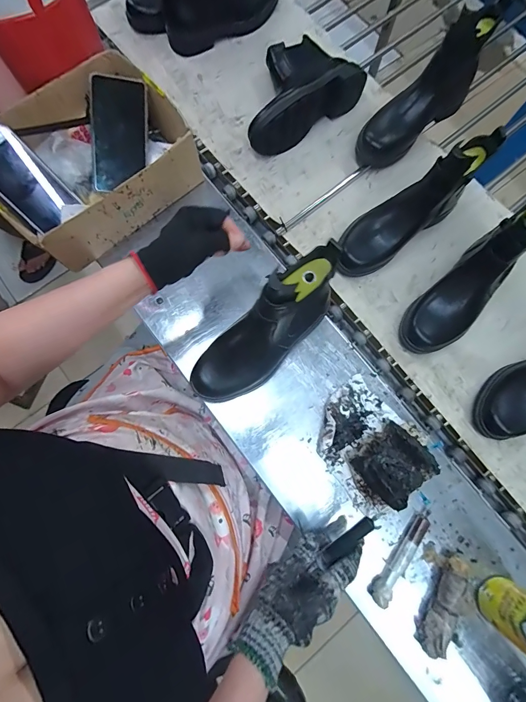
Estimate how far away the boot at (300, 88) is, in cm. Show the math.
Edge pixels: (280, 42), (280, 154)
Real span ≈ 19.7 cm
Apparent span = 154 - 42 = 112 px
Focal length ≈ 350 px
Depth = focal length * real span / apparent span = 350 * 19.7 / 112 = 61.6 cm
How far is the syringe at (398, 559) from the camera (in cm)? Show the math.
Edge pixels: (426, 510), (376, 604)
Real span ≈ 14.3 cm
Apparent span = sqrt((426 - 376)^2 + (604 - 510)^2) = 106 px
Depth = focal length * real span / apparent span = 350 * 14.3 / 106 = 47.2 cm
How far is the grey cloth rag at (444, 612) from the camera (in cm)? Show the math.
Edge pixels: (460, 558), (425, 652)
Real span ≈ 13.1 cm
Apparent span = sqrt((460 - 425)^2 + (652 - 558)^2) = 100 px
Depth = focal length * real span / apparent span = 350 * 13.1 / 100 = 45.9 cm
